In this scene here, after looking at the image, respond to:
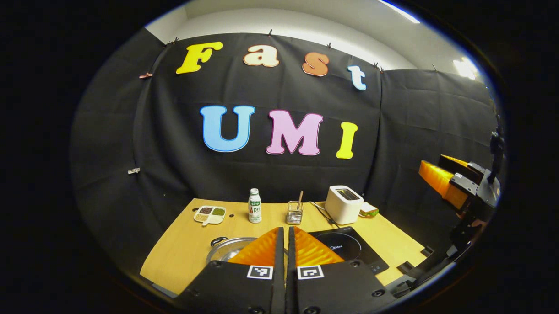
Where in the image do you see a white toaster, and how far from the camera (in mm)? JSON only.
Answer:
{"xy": [343, 204], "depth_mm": 616}

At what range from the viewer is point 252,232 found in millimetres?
588

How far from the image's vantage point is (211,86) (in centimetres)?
72.9

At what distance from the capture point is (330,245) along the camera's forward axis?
43.2 centimetres

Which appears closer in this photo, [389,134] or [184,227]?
[184,227]

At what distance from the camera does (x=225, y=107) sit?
0.783 meters

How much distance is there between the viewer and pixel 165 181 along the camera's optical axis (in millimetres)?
777

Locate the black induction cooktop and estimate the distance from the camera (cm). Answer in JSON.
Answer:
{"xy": [353, 249], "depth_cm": 38.8}

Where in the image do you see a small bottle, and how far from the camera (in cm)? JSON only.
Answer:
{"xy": [254, 205], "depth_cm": 64.6}

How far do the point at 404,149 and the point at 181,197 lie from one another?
170.5 cm

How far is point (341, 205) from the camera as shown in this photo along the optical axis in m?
0.626

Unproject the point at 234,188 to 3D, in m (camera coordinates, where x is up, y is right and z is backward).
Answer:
(-0.229, -0.297, -0.905)

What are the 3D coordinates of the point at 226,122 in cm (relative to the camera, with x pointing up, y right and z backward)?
(23.1, -31.1, -80.7)

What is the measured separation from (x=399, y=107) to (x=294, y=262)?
1.330 meters

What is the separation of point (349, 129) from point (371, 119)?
0.868 ft

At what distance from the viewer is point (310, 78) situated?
32.96 inches

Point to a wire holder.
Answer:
[295,213]

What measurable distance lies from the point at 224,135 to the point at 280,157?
378 millimetres

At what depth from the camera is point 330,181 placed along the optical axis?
1.025 meters

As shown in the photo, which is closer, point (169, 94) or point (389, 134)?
point (169, 94)

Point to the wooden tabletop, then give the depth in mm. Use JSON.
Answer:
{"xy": [183, 249], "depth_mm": 381}

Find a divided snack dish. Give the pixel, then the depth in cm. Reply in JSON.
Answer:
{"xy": [210, 214], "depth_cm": 66.3}

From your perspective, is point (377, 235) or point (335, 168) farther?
point (335, 168)
